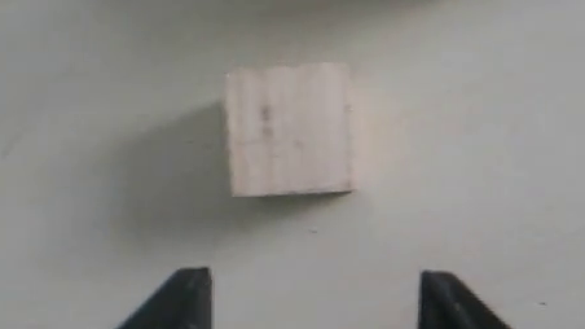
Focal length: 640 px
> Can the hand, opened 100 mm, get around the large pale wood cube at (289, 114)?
Yes.
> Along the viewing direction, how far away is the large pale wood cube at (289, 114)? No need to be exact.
Roughly 24 cm.
